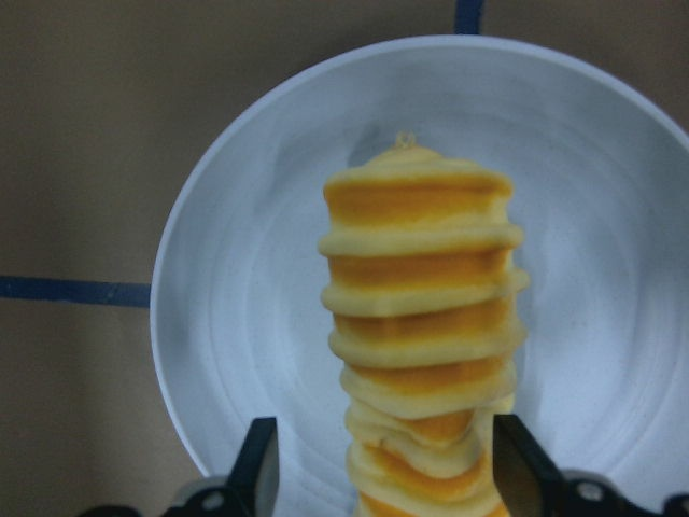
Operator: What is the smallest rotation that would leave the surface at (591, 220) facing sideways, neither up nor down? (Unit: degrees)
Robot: 82 deg
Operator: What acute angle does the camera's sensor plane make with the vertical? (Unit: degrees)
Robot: 74 deg
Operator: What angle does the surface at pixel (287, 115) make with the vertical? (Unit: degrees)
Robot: 40 deg
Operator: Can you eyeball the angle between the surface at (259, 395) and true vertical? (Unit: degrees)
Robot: 70 deg
